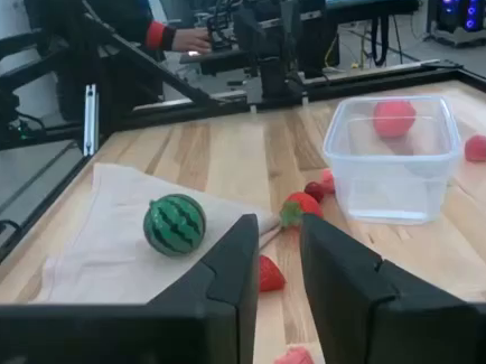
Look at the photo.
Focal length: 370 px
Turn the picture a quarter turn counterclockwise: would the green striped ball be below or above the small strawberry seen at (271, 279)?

below

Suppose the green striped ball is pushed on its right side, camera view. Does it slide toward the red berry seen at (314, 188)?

no

